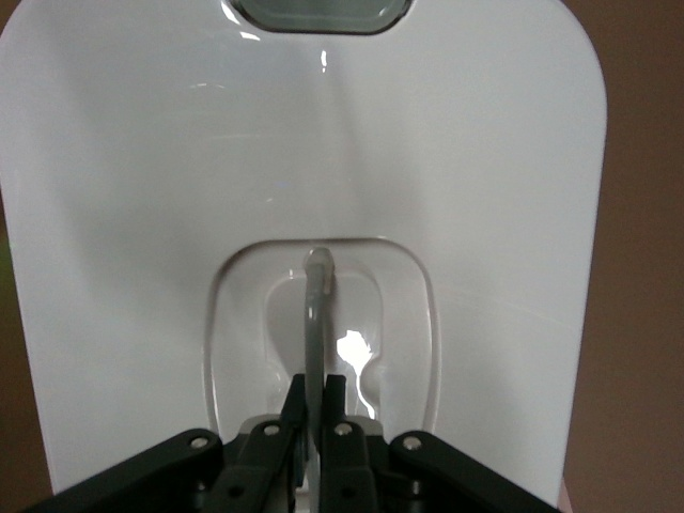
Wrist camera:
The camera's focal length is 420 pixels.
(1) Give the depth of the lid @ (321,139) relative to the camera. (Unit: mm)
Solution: 167
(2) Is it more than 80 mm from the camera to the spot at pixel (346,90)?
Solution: Yes.
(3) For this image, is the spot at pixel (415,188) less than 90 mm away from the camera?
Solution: No.
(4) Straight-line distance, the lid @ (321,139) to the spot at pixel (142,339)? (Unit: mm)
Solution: 115
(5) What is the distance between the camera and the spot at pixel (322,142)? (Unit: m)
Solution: 0.167
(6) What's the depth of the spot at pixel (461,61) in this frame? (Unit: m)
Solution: 0.165
